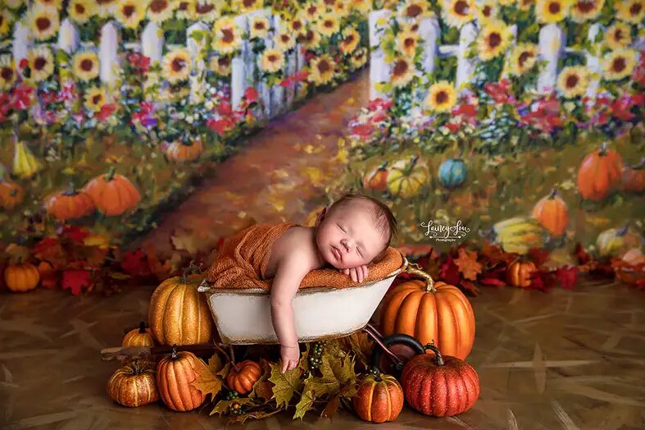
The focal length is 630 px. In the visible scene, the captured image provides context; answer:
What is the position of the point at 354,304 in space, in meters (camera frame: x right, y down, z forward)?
(0.10, 0.29, 2.03)

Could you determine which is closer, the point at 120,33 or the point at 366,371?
the point at 366,371

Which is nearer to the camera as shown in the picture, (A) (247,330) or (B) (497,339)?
(A) (247,330)

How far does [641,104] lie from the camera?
3530 mm

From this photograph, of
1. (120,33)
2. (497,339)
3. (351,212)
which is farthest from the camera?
(120,33)

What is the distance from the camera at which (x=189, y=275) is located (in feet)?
7.91

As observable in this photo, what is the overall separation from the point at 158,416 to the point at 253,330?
41 cm

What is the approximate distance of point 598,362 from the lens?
249 cm

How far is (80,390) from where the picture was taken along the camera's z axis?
2208mm

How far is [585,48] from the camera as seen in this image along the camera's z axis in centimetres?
348

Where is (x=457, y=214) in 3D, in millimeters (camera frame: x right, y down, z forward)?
(789, -2, 3652)

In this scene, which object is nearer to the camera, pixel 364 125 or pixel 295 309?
pixel 295 309

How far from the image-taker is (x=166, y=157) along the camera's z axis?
3.57 m

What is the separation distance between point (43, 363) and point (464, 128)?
8.06ft

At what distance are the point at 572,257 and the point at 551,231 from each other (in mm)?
204

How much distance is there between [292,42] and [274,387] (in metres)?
2.15

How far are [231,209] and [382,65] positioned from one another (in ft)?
3.90

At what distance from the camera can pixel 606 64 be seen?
349cm

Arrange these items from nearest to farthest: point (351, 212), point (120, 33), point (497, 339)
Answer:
point (351, 212) → point (497, 339) → point (120, 33)

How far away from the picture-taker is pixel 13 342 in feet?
8.61

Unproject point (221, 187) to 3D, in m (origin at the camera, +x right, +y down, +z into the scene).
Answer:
(-0.58, -0.16, 3.61)

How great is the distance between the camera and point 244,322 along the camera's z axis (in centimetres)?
204

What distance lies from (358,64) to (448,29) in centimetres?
53
